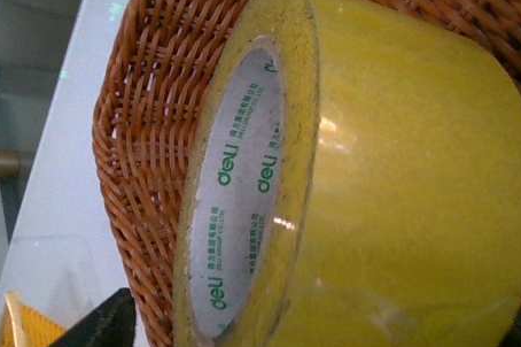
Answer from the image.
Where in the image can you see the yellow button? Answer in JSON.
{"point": null}
